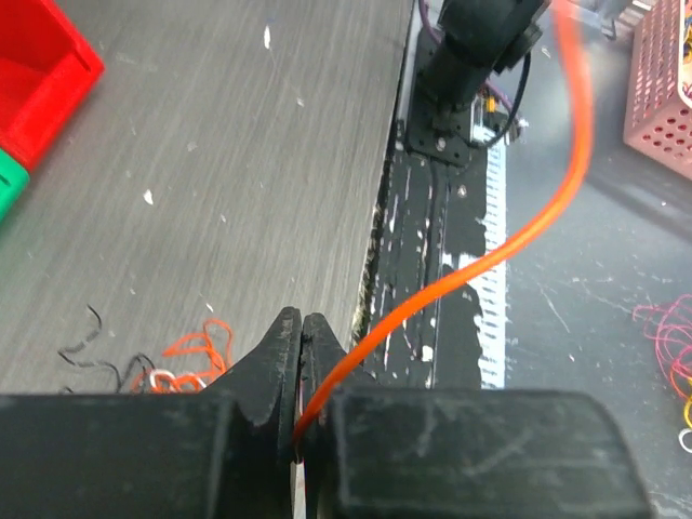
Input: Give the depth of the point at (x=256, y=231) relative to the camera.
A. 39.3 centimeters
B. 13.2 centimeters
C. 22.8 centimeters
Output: A
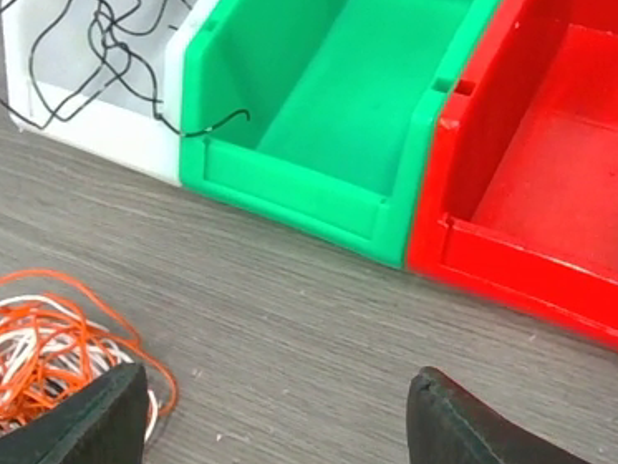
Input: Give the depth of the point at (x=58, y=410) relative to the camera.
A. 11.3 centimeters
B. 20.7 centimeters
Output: A
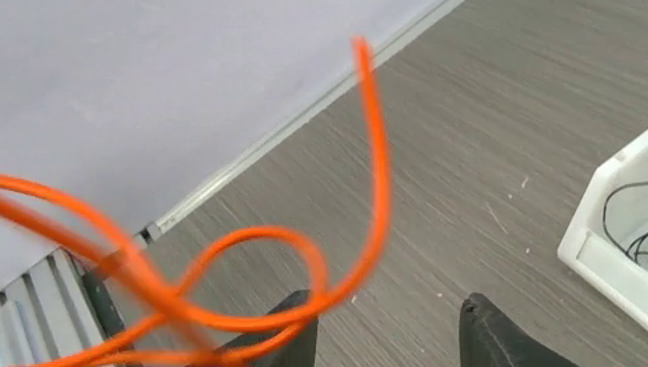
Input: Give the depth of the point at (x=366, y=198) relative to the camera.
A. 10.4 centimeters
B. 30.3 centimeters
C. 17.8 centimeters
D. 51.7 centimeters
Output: D
